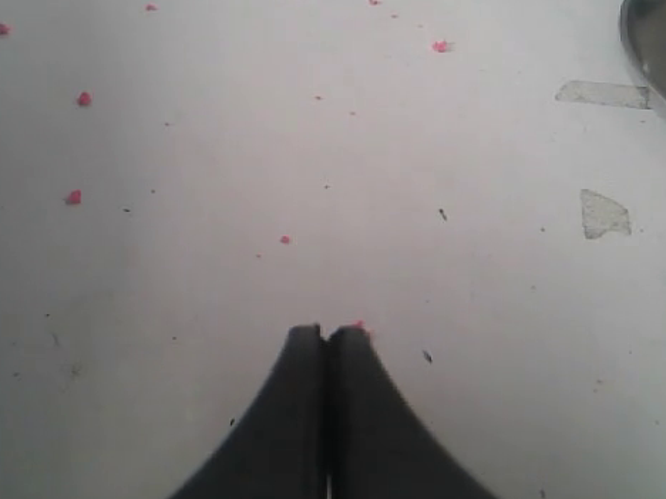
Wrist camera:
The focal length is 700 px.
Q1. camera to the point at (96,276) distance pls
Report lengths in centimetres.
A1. The point at (96,276) sits about 28.4 centimetres away.

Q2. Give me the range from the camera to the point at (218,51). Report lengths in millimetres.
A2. Roughly 391 millimetres.

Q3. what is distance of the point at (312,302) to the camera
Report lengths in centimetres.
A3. Around 28.0 centimetres.

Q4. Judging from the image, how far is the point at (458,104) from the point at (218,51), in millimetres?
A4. The distance is about 139 millimetres.

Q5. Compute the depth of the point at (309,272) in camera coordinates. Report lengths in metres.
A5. It's 0.290 metres away.

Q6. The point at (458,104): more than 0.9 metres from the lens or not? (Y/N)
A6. N

